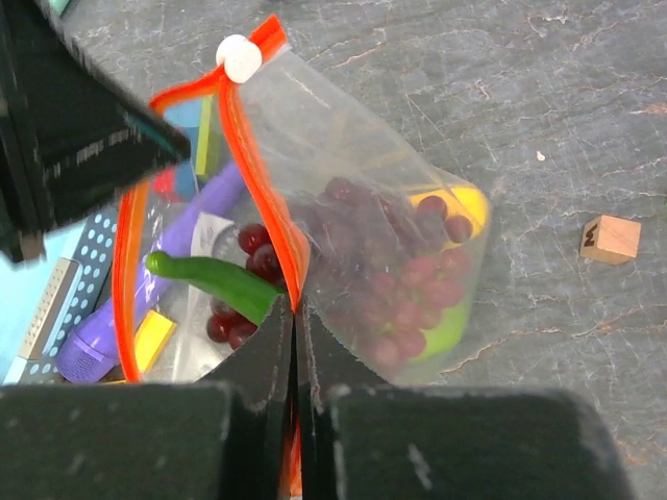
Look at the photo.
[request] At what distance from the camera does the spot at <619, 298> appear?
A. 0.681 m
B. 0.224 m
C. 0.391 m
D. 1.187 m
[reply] C. 0.391 m
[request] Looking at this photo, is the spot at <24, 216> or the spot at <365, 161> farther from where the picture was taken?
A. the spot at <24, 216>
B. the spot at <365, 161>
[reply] B. the spot at <365, 161>
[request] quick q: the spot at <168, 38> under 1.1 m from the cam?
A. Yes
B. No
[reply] A. Yes
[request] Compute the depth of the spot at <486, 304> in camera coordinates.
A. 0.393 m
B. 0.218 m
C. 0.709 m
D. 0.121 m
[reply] A. 0.393 m
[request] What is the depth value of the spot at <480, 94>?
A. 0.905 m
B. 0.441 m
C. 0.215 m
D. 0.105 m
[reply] B. 0.441 m
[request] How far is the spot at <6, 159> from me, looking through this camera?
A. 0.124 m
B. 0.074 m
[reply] A. 0.124 m
